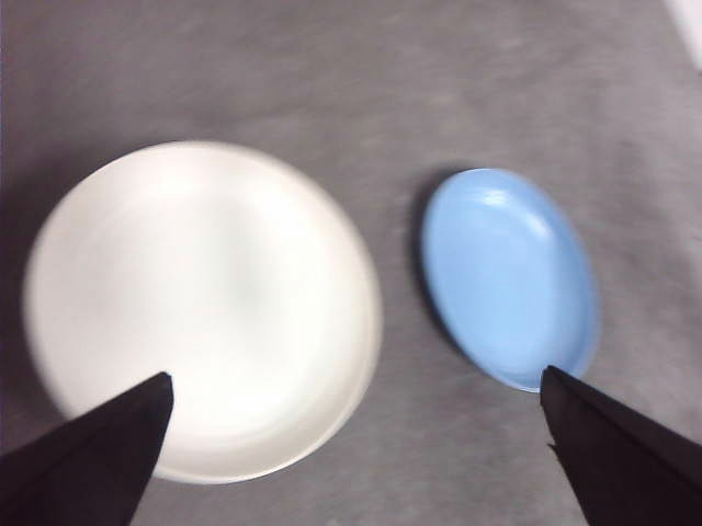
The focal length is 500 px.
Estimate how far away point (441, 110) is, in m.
0.48
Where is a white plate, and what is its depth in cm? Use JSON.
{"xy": [203, 308], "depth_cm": 30.8}
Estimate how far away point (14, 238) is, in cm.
26.9
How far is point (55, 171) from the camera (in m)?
0.29
